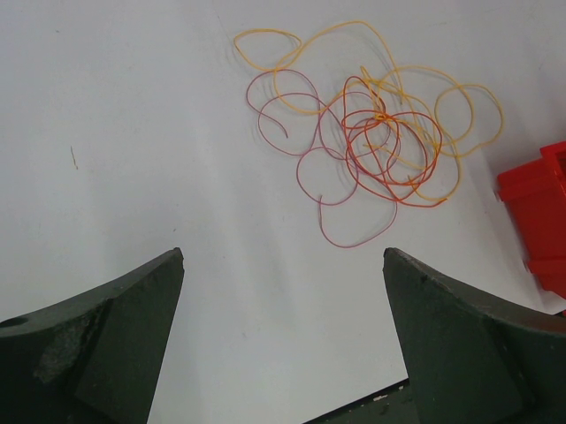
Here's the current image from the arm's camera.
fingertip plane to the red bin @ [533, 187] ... 0.174m
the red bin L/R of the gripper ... Right
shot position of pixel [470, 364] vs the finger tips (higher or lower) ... Lower
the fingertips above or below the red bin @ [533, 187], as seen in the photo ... Below
